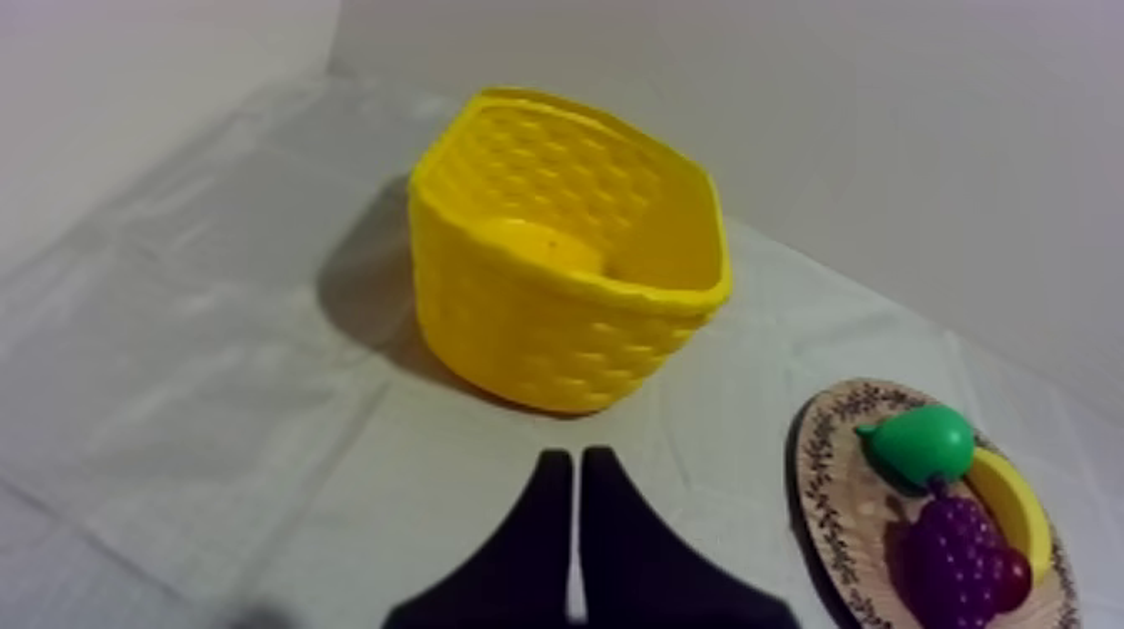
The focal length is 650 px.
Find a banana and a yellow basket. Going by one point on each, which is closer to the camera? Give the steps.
Banana: pixel (997, 480), depth: about 44.4 cm
Yellow basket: pixel (541, 308), depth: about 32.5 cm
Depths: 32.5 < 44.4
Closer: yellow basket
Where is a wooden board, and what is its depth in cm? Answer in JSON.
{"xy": [860, 514], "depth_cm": 39.5}
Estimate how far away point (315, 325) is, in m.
0.392
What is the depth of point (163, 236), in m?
0.402
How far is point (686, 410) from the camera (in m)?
0.438
